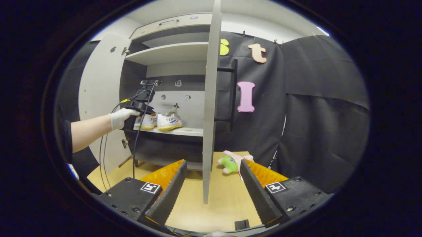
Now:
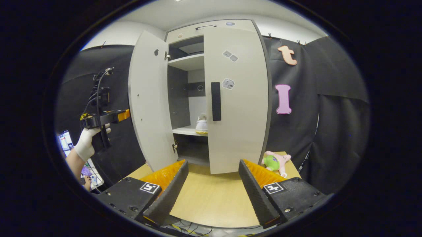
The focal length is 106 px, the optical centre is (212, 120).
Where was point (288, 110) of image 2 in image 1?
[251, 109]
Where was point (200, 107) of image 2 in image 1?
[156, 103]
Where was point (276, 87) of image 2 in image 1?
[239, 84]
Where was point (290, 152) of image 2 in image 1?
[254, 152]
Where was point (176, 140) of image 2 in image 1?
[129, 136]
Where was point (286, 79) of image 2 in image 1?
[252, 76]
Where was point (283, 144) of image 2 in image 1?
[245, 144]
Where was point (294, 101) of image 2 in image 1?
[259, 100]
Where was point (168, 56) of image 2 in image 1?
[127, 51]
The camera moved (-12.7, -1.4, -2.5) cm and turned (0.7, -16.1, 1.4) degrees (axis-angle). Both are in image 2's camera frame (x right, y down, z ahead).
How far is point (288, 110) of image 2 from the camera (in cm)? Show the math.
Same point in image 1: (251, 109)
Lens distortion: too large to triangulate
Depth by eye ≈ 81.2 cm
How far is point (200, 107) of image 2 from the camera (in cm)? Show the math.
Same point in image 1: (156, 103)
Lens distortion: too large to triangulate
Depth by eye ≈ 79.8 cm
